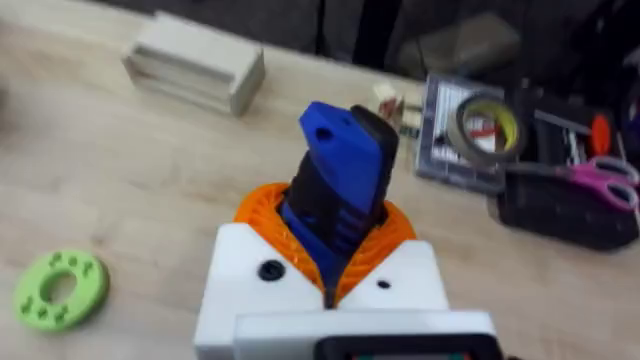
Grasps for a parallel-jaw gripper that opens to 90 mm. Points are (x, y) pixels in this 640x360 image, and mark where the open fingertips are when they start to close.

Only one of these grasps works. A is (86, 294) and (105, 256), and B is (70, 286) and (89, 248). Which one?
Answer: B

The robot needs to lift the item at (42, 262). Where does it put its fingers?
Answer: [[31, 337], [68, 289]]

